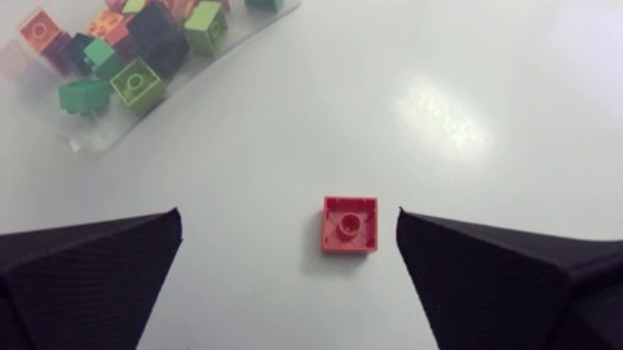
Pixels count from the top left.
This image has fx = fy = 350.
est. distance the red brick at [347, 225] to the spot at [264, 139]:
86 millimetres
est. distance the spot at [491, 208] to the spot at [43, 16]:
294 millimetres
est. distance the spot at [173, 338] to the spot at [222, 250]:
69 millimetres
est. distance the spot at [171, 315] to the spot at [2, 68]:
178 millimetres
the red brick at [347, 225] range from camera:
207 millimetres
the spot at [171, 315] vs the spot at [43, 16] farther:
the spot at [171, 315]
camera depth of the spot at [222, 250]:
218 millimetres
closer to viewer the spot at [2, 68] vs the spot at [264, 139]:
the spot at [2, 68]
